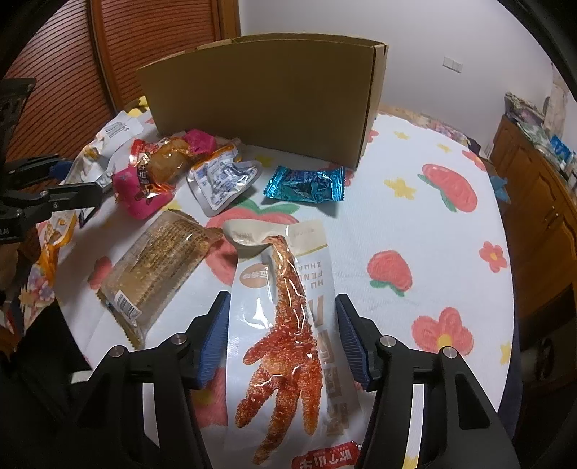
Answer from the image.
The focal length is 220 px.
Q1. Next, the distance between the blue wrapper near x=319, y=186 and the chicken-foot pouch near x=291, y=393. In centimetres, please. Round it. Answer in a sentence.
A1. A straight line from the blue wrapper near x=319, y=186 to the chicken-foot pouch near x=291, y=393 would be 14 centimetres long.

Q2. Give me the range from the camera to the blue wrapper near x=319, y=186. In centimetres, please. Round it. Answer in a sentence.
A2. The blue wrapper near x=319, y=186 is at a depth of 17 centimetres.

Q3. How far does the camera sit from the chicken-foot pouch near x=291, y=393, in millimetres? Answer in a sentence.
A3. The camera sees the chicken-foot pouch near x=291, y=393 at a depth of 79 millimetres.

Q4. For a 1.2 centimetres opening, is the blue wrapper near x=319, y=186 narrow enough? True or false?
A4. False.

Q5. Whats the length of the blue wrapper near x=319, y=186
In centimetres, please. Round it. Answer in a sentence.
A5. The longest measurement of the blue wrapper near x=319, y=186 is around 6 centimetres.

